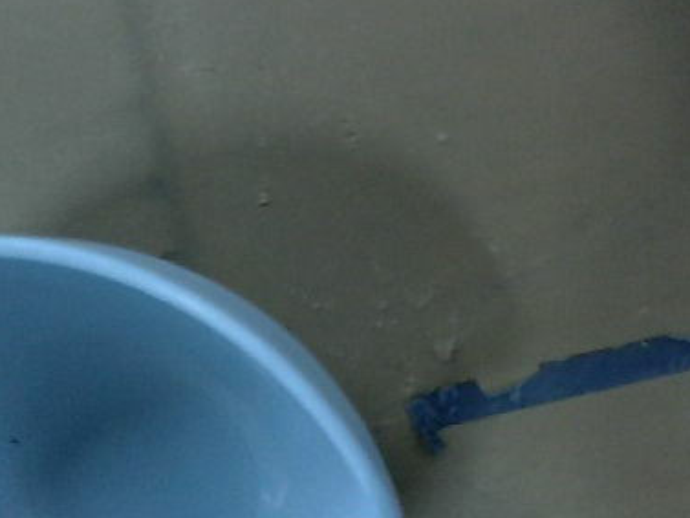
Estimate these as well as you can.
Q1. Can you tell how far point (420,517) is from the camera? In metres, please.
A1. around 0.214 metres

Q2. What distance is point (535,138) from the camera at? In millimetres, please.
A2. around 206 millimetres

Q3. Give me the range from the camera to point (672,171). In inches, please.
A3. around 8.1 inches

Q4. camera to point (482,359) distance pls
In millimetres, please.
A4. around 210 millimetres

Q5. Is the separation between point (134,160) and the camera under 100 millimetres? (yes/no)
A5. no

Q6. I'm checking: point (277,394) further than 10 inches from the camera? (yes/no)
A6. no

